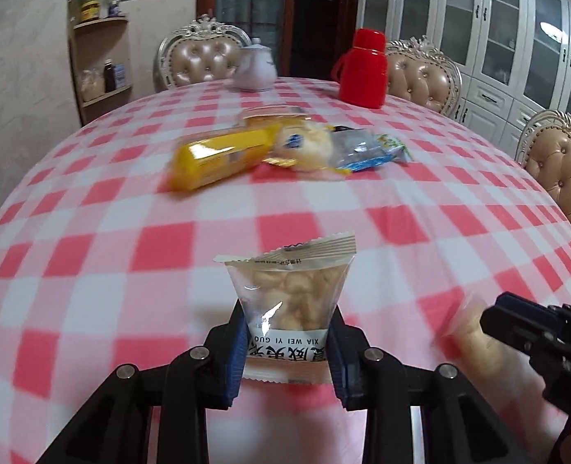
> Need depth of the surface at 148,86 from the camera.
~105.9 centimeters
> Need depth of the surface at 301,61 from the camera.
~190.9 centimeters
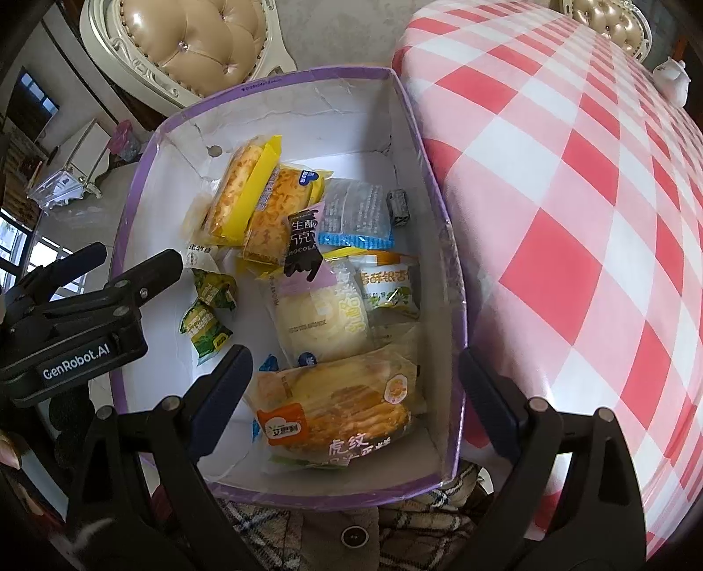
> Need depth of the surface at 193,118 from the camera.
~20.7 centimeters
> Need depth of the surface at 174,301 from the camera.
~23.7 centimeters
